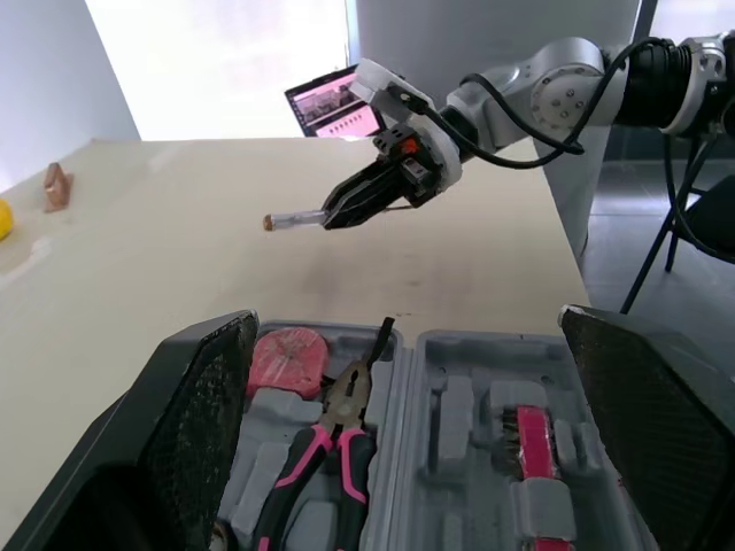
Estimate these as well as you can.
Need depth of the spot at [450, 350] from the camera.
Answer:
31.4 cm
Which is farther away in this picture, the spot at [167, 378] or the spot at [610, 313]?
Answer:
the spot at [610, 313]
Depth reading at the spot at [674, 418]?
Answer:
6.6 cm
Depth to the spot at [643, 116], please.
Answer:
32.9 cm
